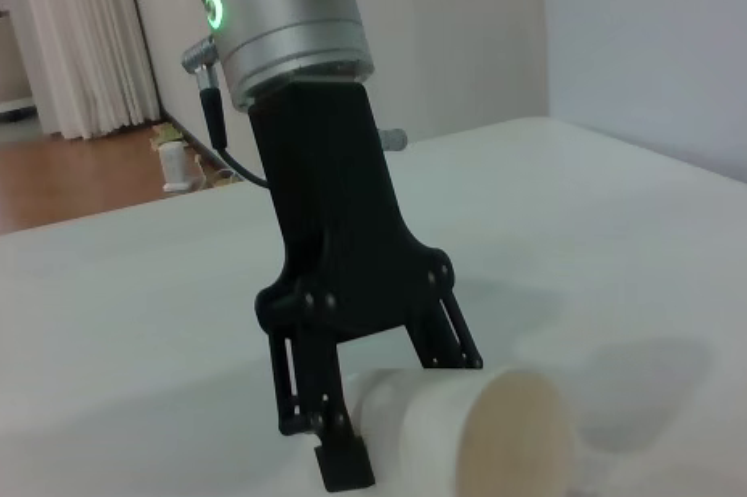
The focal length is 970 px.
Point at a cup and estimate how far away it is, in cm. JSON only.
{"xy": [472, 447], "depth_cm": 31.2}
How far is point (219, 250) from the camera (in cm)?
67.4
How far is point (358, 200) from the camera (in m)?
0.328
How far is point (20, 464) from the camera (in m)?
0.452
